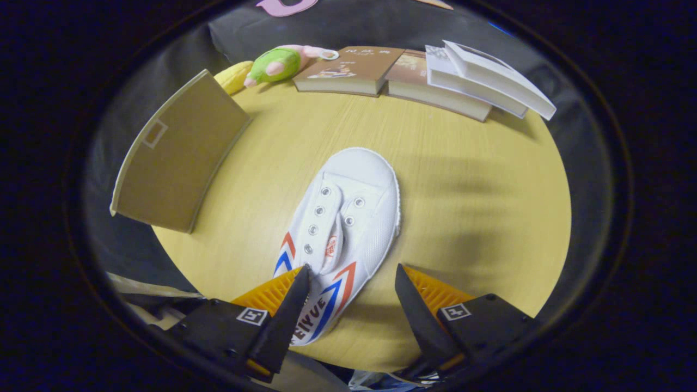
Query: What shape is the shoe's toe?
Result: The toe of the shoe is rounded.
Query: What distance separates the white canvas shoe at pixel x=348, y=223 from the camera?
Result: About 153 mm.
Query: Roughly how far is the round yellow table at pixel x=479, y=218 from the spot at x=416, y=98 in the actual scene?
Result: About 223 mm.
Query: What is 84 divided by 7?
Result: 84 divided by 7 is 12.
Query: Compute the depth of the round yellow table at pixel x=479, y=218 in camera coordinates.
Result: About 174 mm.
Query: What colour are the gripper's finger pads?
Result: Orange-yellow
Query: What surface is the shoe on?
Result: A light wooden table
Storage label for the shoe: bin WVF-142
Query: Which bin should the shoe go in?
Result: The shoe should go in bin WVF-142.
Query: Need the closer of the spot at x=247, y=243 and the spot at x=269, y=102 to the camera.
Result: The spot at x=247, y=243.
